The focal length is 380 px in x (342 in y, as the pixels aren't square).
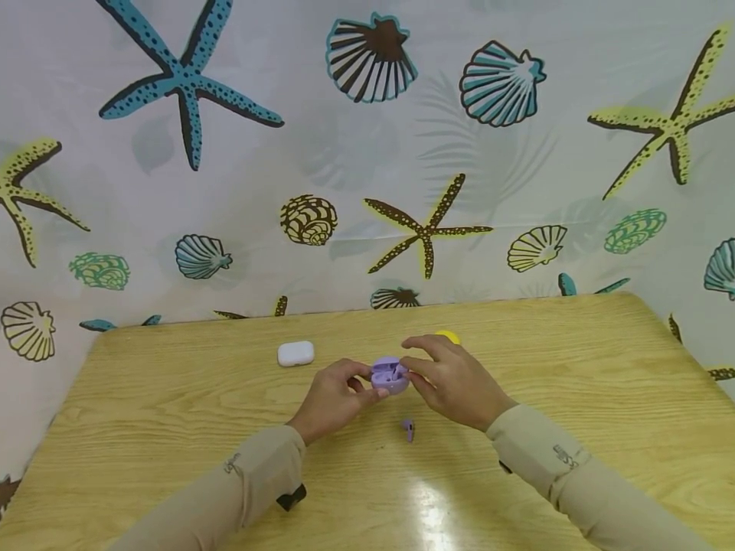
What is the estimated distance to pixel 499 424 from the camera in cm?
38.1

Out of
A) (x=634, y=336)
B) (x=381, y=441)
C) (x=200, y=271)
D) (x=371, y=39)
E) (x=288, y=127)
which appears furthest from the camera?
(x=634, y=336)

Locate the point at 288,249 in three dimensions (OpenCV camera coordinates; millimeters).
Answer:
(-122, -44, 587)

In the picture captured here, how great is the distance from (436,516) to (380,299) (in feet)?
1.186

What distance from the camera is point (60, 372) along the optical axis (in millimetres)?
571

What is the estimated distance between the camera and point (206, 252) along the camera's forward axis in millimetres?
551

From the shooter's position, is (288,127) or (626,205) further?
(626,205)

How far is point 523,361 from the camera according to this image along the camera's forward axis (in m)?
0.622

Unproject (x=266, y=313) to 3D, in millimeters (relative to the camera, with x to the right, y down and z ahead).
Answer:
(-187, 78, 697)

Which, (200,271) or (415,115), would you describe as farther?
(200,271)

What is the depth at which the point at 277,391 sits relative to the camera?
1.918 feet

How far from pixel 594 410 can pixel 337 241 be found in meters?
0.458

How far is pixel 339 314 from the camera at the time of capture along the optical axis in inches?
27.79

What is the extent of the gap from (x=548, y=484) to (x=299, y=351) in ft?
1.288

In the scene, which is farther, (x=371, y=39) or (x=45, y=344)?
(x=45, y=344)

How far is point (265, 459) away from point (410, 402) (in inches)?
10.11

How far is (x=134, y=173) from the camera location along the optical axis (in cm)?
47.0

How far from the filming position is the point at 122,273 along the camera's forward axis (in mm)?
599

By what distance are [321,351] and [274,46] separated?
0.473 m

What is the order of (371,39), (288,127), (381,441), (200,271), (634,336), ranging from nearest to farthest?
(371,39) → (288,127) → (381,441) → (200,271) → (634,336)

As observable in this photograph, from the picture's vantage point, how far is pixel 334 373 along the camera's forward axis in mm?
462

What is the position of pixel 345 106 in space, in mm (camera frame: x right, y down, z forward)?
(-25, -211, 431)

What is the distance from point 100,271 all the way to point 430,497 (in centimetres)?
59.9
